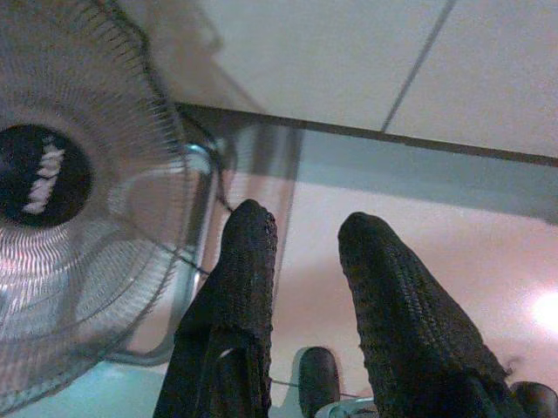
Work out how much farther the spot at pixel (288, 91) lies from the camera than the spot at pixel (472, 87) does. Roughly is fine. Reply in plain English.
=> By about 94 mm.
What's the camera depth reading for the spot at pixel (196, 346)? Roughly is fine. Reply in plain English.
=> Estimated at 62 mm.
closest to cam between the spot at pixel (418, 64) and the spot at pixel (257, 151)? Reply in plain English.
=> Going with the spot at pixel (418, 64).
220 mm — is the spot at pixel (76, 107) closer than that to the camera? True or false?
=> False.
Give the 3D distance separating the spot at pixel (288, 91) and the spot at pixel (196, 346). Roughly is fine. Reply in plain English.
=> Somewhere around 586 mm.
